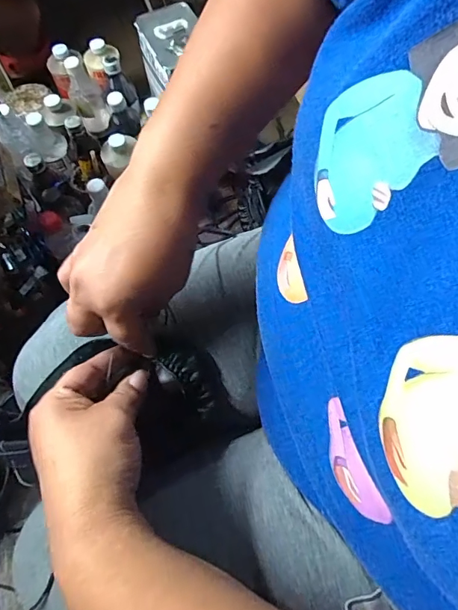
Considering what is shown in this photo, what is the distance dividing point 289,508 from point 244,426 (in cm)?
8.3

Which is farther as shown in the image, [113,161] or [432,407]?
[113,161]

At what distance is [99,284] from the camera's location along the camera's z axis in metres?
0.264

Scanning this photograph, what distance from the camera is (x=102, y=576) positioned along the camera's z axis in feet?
0.677

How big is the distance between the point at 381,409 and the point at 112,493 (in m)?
0.152

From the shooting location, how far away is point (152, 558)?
21.4 centimetres

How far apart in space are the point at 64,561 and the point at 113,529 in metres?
0.025

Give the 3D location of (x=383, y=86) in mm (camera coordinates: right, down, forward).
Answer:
(54, -76, 147)

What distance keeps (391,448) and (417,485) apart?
0.013 m

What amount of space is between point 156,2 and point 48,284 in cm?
83.5

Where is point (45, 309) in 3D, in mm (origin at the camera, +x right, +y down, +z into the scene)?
(-325, 6, 767)

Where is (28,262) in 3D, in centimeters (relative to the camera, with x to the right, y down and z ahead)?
(-35.7, -7.6, 76.4)

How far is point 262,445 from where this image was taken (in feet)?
1.154

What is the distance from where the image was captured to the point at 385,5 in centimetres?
15.5

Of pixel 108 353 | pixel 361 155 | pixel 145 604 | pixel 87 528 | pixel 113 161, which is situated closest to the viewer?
pixel 361 155

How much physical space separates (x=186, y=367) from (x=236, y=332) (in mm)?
48

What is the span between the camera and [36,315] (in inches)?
29.79

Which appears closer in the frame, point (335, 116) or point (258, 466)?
point (335, 116)

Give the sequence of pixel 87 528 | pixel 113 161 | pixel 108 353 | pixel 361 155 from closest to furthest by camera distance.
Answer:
1. pixel 361 155
2. pixel 87 528
3. pixel 108 353
4. pixel 113 161

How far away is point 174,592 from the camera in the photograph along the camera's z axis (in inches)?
7.89

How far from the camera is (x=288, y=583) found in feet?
0.922

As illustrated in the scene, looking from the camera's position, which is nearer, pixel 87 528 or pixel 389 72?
pixel 389 72

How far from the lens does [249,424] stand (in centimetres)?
37.3
